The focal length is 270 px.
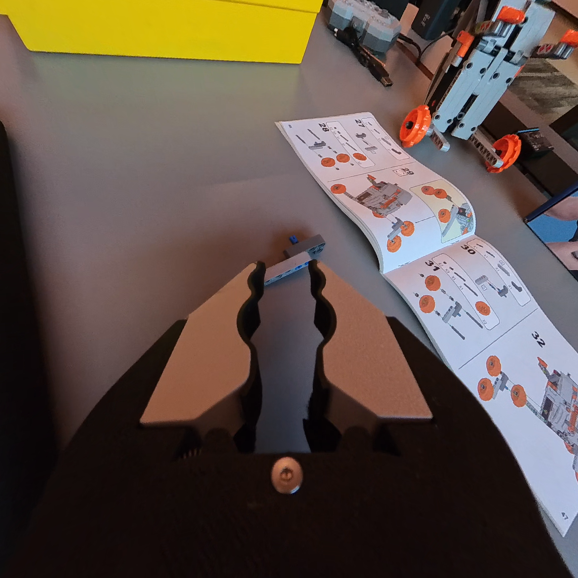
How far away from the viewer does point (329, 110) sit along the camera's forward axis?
300 millimetres

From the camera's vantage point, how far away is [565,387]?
204 millimetres

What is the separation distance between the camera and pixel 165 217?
190 mm

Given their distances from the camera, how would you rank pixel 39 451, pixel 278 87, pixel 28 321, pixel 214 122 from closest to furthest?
pixel 39 451 → pixel 28 321 → pixel 214 122 → pixel 278 87

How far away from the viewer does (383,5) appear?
0.401 meters

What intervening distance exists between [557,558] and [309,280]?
162mm

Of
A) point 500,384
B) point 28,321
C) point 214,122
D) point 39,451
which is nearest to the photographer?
point 39,451

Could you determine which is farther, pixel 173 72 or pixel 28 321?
pixel 173 72

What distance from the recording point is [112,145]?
0.676 ft

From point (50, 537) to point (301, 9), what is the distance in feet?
1.306

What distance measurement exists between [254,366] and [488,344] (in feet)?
0.671

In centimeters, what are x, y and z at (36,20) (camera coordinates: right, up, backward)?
(-19.7, 20.9, -21.0)

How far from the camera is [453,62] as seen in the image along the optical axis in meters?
0.275

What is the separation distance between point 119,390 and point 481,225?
32.5 cm

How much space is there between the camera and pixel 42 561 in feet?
0.145

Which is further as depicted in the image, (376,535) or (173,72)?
(173,72)

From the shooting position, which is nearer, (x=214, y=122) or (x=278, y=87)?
(x=214, y=122)

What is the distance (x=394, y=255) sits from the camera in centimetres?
21.2

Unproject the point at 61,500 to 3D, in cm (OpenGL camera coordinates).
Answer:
(-4.2, -3.9, -5.1)

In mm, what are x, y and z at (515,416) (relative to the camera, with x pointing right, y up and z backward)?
(154, -86, -184)

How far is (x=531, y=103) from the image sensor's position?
2.458m

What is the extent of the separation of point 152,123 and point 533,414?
1.197 ft

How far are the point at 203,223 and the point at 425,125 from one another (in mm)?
245
